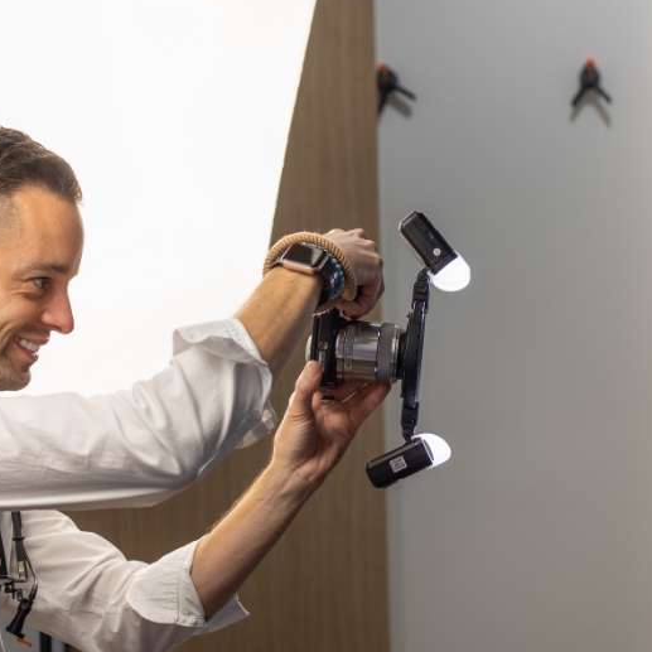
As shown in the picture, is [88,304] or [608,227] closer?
[88,304]

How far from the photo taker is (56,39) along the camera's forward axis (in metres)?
1.81

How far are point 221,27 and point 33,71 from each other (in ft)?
1.01

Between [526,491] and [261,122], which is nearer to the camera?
[261,122]

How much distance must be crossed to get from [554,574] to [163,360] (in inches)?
54.4

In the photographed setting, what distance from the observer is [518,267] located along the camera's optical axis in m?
2.83

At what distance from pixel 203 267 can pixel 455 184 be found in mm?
1153

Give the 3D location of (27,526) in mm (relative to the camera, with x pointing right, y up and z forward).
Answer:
(-473, -317, 1794)

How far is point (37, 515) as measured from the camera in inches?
71.2

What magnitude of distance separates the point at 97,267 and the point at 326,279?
0.50 meters

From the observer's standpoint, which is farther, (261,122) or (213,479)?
(213,479)

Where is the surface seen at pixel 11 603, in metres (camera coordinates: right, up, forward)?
(-0.49, -0.43, 1.75)

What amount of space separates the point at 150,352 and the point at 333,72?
1.21 meters

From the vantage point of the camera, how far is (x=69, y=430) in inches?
49.0

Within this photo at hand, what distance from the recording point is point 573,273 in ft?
9.29

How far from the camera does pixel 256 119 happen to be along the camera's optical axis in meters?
1.84

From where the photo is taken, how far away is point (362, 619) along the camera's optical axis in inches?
109

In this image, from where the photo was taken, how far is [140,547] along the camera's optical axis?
2.74 meters

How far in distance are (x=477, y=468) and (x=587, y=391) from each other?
0.34m

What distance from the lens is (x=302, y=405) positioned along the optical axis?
171cm

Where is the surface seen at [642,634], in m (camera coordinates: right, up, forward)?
(0.78, -0.77, 2.78)
